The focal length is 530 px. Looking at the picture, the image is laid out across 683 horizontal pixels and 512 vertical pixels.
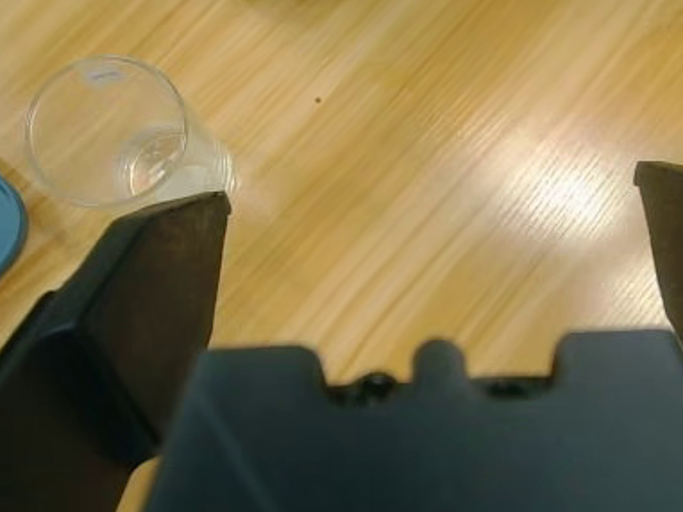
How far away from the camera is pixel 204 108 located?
0.342 meters

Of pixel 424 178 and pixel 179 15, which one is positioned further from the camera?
pixel 179 15

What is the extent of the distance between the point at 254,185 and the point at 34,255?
0.131 m

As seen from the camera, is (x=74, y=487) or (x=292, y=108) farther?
(x=292, y=108)

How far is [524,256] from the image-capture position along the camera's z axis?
1.019ft

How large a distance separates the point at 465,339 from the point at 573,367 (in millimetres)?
264

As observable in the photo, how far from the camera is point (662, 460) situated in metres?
0.043

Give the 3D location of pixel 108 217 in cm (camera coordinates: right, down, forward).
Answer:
(-13.5, -2.3, 33.7)

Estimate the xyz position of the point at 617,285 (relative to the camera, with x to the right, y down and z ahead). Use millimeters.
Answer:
(167, 18, 303)

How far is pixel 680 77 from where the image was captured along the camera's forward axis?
31.3cm

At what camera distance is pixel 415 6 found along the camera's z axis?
336 millimetres

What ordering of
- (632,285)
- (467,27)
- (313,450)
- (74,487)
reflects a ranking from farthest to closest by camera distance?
(467,27)
(632,285)
(74,487)
(313,450)

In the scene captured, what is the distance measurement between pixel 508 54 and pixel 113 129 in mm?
247

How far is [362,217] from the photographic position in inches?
12.75

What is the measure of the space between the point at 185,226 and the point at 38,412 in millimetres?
41

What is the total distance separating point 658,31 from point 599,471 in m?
0.372

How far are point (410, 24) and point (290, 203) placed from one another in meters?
0.140

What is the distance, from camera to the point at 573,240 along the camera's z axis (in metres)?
0.309

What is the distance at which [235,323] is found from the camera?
0.324 m

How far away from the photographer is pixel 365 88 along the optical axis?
33.3cm

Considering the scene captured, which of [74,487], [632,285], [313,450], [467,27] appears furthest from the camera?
[467,27]

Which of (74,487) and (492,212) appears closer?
(74,487)

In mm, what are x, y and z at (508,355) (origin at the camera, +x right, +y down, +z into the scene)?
(98, 59, 304)
